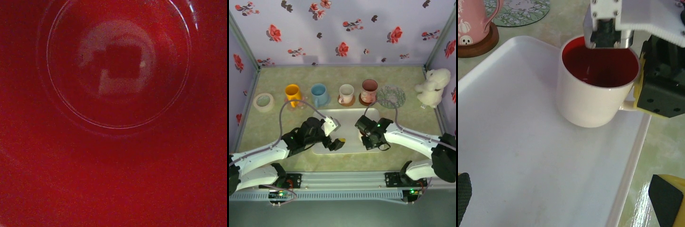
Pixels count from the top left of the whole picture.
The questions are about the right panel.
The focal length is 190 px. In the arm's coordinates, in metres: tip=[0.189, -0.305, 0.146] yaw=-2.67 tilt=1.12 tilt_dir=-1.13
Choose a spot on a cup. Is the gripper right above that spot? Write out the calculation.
Cup: at (597, 90)
Going straight down, the gripper lands at: (551, 208)
Error right in the picture ≈ 0.037 m
Error up in the picture ≈ 0.089 m
Picture right, in the arm's axes = (cos(yaw), sin(yaw)) = (cos(-2.67), sin(-2.67)) = (-0.891, -0.454)
Picture up, in the arm's axes = (-sin(yaw), cos(yaw)) = (0.454, -0.891)
Move = error right × picture right + error up × picture up = 0.037 × (-0.891, -0.454) + 0.089 × (0.454, -0.891) = (0.007, -0.096) m
New position = tip + move = (0.189, -0.305) + (0.007, -0.096) = (0.196, -0.401) m
Length of the move = √(0.007² + (-0.096)²) = 0.096 m
Lined up (within 0.02 m)? 0.096 ≥ 0.02, so no
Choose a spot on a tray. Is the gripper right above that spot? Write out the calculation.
Tray: at (501, 142)
Going straight down, the gripper lands at: (551, 208)
Error right in the picture ≈ -0.068 m
Error up in the picture ≈ 0.074 m
Picture right, in the arm's axes = (cos(yaw), sin(yaw)) = (cos(-2.67), sin(-2.67)) = (-0.891, -0.454)
Picture up, in the arm's axes = (-sin(yaw), cos(yaw)) = (0.454, -0.891)
Move = error right × picture right + error up × picture up = -0.068 × (-0.891, -0.454) + 0.074 × (0.454, -0.891) = (0.094, -0.035) m
New position = tip + move = (0.189, -0.305) + (0.094, -0.035) = (0.283, -0.340) m
Length of the move = √(0.094² + (-0.035)²) = 0.100 m
Lined up (within 0.02 m)? 0.100 ≥ 0.02, so no
